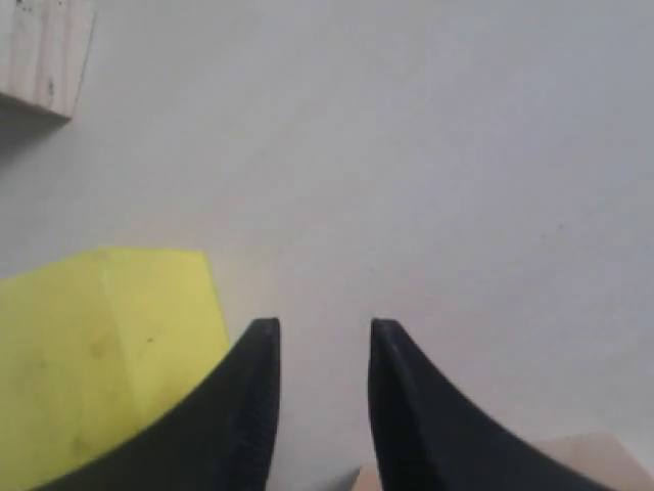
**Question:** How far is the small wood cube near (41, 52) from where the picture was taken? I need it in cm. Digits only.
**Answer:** 19.0

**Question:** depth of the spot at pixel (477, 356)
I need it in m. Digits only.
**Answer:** 0.164

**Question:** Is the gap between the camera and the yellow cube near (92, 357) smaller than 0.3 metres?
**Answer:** yep

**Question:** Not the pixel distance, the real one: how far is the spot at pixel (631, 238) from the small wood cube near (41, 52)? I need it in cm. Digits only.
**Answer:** 21.4

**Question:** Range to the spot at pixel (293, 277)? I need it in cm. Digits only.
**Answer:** 18.1

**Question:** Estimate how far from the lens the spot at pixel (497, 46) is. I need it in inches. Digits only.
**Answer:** 6.8

